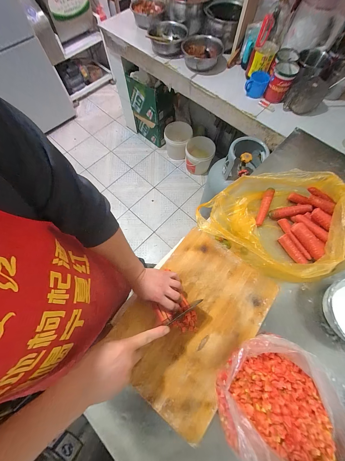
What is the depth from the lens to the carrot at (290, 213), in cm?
59.6
